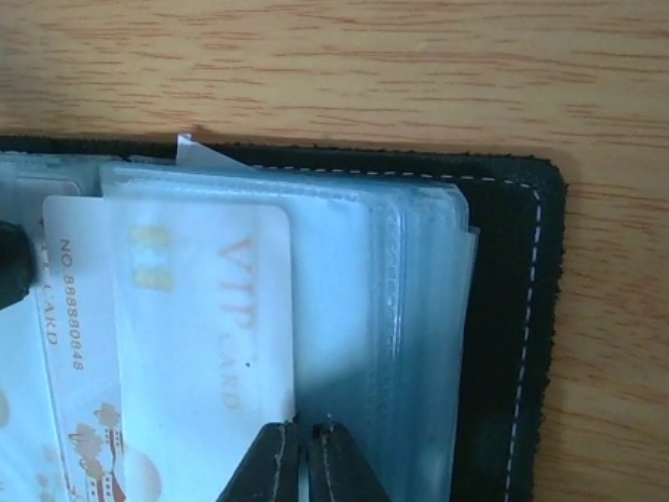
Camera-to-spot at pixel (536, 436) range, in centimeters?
Approx. 8.9 centimetres.
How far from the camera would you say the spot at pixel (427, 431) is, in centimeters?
Approx. 8.8 centimetres.
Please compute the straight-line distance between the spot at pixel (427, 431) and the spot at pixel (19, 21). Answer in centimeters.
Approx. 11.7 centimetres.
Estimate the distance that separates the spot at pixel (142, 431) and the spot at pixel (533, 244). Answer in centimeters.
Approx. 7.9 centimetres.
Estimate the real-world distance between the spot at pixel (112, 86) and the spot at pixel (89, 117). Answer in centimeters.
Approx. 0.9 centimetres.
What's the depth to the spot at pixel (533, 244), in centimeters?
Approx. 8.3 centimetres.
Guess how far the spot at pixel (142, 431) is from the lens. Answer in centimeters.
Approx. 11.0 centimetres.
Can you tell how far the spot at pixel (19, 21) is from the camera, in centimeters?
Approx. 12.0 centimetres.
